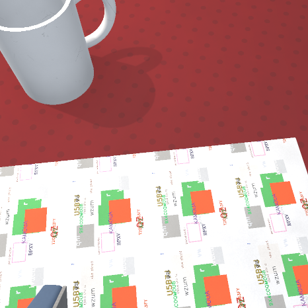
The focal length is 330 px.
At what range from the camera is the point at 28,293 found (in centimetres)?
23.0

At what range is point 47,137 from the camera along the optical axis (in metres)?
0.286

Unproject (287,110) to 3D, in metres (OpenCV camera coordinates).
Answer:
(0.118, -0.039, 0.290)

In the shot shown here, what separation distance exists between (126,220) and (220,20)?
0.747 ft

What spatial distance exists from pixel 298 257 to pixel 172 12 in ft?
0.868

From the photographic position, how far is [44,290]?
0.119m

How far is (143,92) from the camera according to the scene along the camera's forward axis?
0.997 ft

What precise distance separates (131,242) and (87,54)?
162 mm

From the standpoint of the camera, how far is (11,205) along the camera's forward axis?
25.9 cm

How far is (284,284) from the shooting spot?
0.740 feet

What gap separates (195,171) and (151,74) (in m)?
0.106

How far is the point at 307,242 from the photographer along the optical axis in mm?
238

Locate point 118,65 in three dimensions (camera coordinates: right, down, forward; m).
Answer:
(-0.033, -0.085, 0.319)

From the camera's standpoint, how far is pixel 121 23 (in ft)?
1.131

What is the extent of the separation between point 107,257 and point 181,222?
0.193 feet

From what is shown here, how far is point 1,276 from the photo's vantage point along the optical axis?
235 millimetres

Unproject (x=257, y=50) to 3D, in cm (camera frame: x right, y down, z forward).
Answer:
(10.2, -10.1, 32.3)
